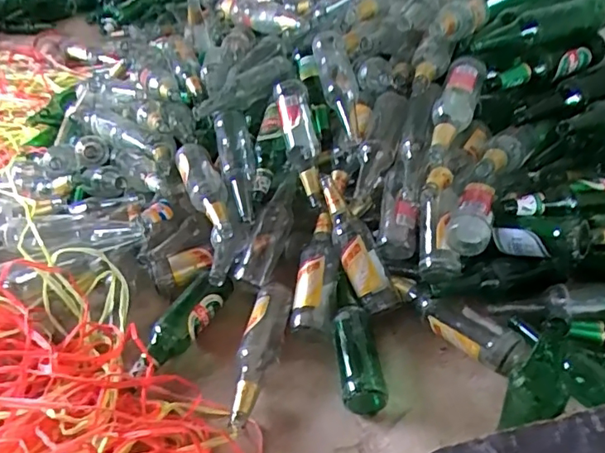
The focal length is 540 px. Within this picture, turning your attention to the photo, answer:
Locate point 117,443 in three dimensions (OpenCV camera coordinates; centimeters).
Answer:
(-25.0, 29.4, 73.7)

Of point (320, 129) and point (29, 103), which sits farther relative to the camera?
point (29, 103)

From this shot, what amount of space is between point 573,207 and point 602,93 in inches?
10.36

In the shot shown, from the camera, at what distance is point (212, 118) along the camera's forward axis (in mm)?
1178

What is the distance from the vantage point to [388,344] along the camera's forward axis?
3.037 feet

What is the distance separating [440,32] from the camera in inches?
39.42

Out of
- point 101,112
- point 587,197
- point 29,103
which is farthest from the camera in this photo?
point 29,103

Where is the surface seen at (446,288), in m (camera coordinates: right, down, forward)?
(0.242, 0.105, 0.915)

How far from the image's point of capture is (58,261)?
101.6 centimetres

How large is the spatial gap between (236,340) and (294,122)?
439 millimetres

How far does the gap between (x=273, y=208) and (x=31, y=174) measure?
1.953 ft

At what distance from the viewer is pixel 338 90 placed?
1119 millimetres

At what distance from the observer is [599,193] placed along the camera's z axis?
38.04 inches

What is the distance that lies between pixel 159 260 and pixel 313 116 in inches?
16.45

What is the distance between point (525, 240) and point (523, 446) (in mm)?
448

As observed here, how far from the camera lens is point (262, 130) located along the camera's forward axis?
3.752 feet

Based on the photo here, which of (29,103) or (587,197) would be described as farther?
(29,103)

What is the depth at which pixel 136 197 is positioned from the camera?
1.163 meters

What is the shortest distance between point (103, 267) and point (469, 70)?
78.8 centimetres

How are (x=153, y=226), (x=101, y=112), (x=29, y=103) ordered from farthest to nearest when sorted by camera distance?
(x=29, y=103) > (x=101, y=112) > (x=153, y=226)

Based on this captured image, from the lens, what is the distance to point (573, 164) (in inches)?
42.29

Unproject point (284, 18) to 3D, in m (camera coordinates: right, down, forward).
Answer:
(-0.042, -0.477, 1.247)

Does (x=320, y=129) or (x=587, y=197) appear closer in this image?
(x=587, y=197)
